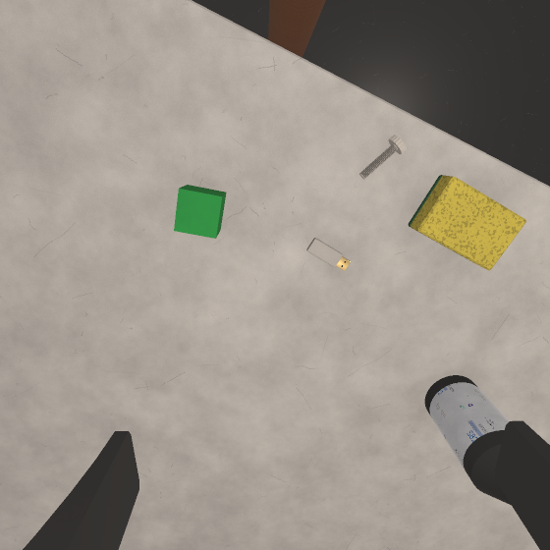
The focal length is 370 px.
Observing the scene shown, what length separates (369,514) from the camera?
0.525m

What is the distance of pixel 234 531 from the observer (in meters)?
0.528

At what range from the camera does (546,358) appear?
1.482ft

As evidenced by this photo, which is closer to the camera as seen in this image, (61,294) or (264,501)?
(61,294)

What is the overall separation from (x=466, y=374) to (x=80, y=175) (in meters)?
0.490

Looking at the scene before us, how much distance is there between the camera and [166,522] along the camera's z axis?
51.9cm

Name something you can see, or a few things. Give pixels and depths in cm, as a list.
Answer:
- cube (199, 211): 34.4 cm
- bolt (385, 154): 35.9 cm
- sponge (467, 221): 36.4 cm
- plug (327, 254): 39.4 cm
- bottle (469, 428): 38.1 cm

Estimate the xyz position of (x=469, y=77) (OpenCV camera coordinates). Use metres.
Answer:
(0.580, -0.588, 1.102)

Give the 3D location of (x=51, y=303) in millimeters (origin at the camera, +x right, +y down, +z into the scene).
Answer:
(-248, 32, 411)

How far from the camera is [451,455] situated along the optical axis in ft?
1.624

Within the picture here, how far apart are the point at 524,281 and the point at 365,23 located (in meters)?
0.959

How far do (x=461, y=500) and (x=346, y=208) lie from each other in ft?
1.476

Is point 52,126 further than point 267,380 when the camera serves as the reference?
No

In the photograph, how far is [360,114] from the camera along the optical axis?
0.358 m

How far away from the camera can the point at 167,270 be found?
1.320ft

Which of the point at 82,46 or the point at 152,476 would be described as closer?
the point at 82,46

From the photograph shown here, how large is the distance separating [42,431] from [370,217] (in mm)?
474

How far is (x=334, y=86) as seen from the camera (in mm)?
350
